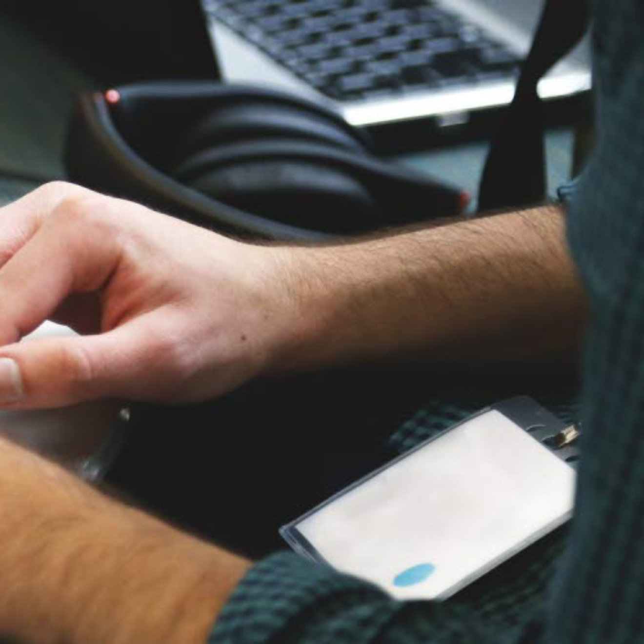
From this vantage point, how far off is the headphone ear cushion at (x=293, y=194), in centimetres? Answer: 80.2 cm.
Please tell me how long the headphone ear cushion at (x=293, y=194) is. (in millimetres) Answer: 94 mm.
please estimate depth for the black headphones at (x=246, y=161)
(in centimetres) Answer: 81.2 cm.
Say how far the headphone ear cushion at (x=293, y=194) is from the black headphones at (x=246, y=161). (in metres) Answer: 0.031 m.
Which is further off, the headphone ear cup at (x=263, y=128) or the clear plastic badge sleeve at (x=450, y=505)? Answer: The headphone ear cup.
